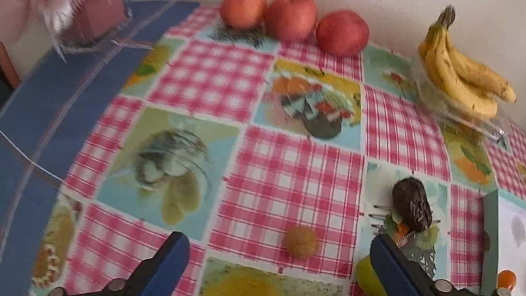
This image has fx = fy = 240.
> After a pan to centre the green fruit at <366, 277> that goes twice as far as needed, on which side of centre does the green fruit at <366, 277> end up, left or right?
Left.
> If the gripper is at the image centre, which way, right or left, must it move in the image to get away from the green fruit at <366, 277>?
Left.
